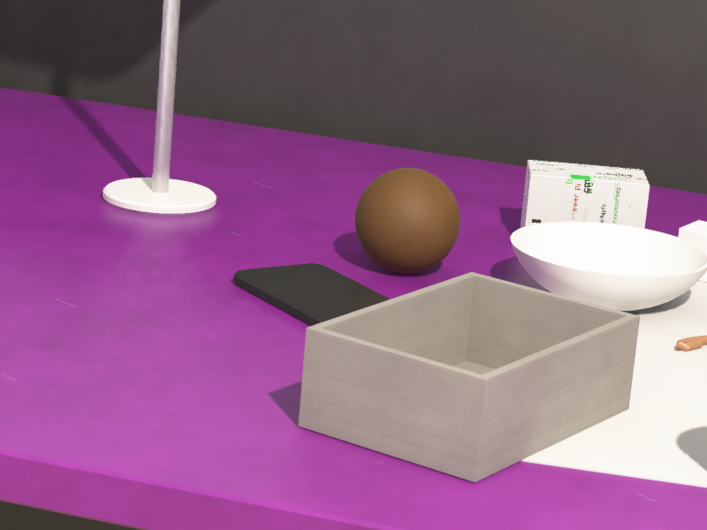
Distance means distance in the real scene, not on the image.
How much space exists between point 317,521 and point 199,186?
63.0cm

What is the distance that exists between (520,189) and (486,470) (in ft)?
2.19

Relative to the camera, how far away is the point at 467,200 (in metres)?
1.82

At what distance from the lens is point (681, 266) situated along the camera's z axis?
62.94 inches

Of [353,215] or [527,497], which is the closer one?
[527,497]

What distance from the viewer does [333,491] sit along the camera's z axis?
3.919ft

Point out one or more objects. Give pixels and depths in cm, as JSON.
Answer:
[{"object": "box", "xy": [584, 194], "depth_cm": 168.3}, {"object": "bin", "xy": [457, 401], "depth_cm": 121.8}]

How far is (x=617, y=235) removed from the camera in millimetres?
1634

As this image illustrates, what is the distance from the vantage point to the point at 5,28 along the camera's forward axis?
2.10 metres

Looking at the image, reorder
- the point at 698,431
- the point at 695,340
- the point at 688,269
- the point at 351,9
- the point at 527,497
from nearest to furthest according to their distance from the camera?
the point at 527,497 < the point at 698,431 < the point at 695,340 < the point at 688,269 < the point at 351,9

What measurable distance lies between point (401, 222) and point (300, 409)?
309 mm

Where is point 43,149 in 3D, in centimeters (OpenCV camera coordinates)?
(-24.9, -9.3, 186.6)

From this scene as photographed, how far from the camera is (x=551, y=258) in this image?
161.4 cm

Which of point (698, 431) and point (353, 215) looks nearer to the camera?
point (698, 431)

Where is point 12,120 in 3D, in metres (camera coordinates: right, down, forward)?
(-0.288, -0.122, 1.958)

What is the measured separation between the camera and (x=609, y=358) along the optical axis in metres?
1.32

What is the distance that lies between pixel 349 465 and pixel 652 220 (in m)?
0.64

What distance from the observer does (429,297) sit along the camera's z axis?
4.454 ft
